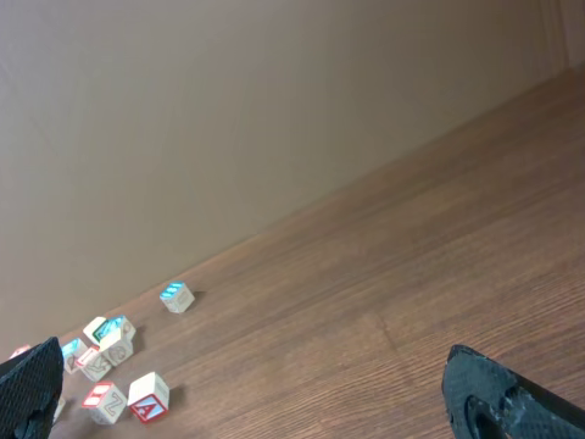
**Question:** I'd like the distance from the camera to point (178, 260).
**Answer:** 639 millimeters.

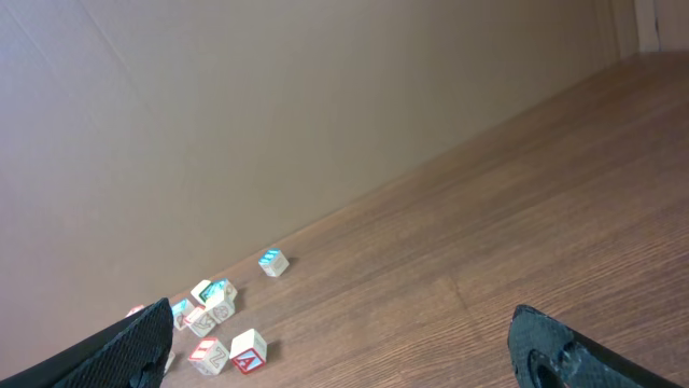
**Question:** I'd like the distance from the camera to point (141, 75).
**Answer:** 537 millimeters.

